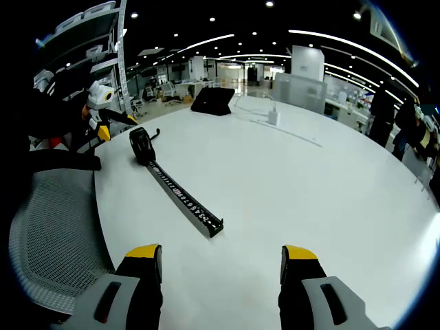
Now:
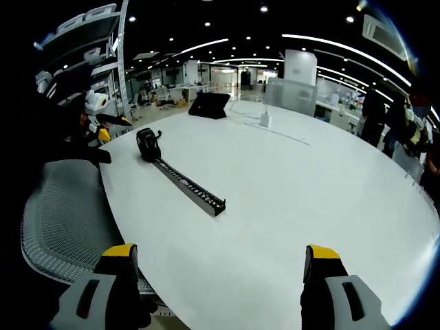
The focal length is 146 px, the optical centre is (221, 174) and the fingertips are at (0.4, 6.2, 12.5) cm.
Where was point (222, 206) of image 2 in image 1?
[218, 227]
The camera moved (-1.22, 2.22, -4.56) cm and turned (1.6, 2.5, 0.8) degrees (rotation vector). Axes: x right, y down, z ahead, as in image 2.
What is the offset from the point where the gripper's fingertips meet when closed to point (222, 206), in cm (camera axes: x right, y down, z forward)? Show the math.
Same point in image 1: (218, 227)
Lens distortion: small
With the camera's turn undone = (218, 227) rotated by (-1.6, -2.5, -0.8) degrees = (212, 232)
Disparity in y = 232 - 206 = 26 px
Pixels from centre = 232 - 174 = 58 px
Depth = (focal length * move down - pixels from centre * move ahead) / disparity = (146 * 2.22 - 58 * (-4.56)) / 26 = (324.12 - (-264.48)) / 26 = 588.6 / 26 = 22.6 cm
Right of the camera = (x - centre x) * depth / focal length = (222 - 221) * 22.6 / 146 = 0.2 cm
Down from the camera = (y - centre y) * depth / focal length = (206 - 174) * 22.6 / 146 = 5.0 cm
From the fingertips = (right, down, depth) - fingertips = (0.2, 5.0, 22.6) - (0.4, 6.2, 12.5) = (-0.2, -1.2, 10.1) cm
Between the fingers? no
